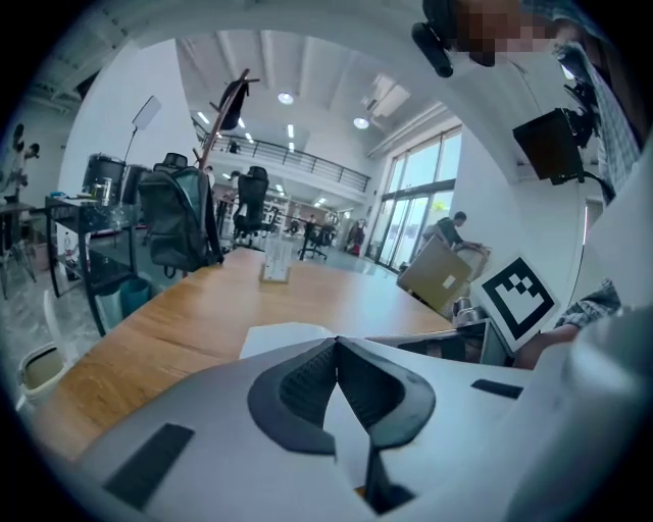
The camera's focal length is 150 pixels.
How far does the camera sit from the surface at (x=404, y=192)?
approx. 4234 millimeters
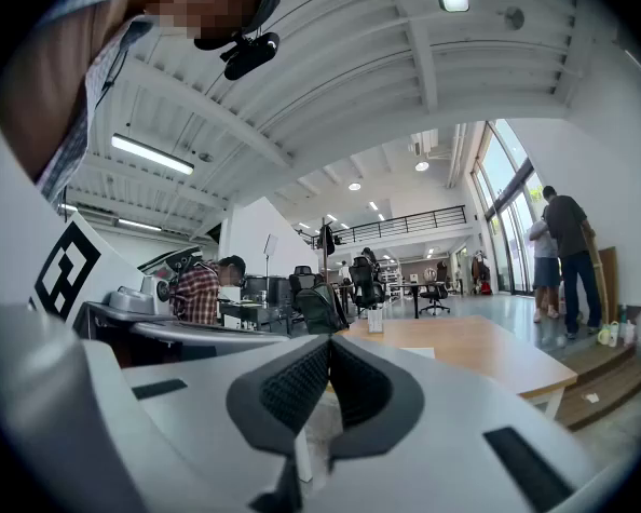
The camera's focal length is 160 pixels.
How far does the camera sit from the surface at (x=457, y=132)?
approx. 2797 millimeters
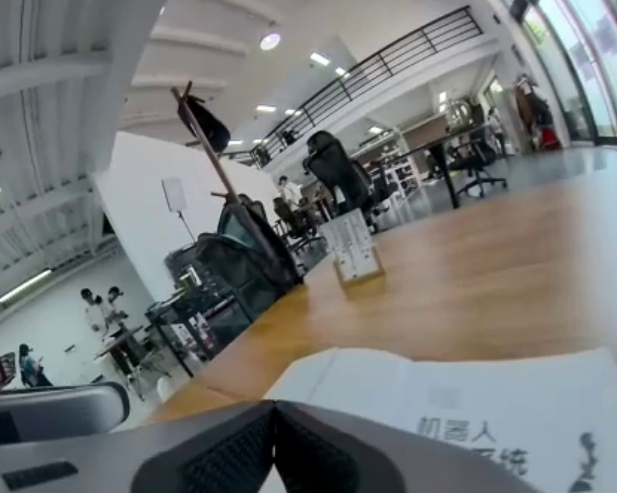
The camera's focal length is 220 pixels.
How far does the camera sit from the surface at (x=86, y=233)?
approx. 3232 millimeters
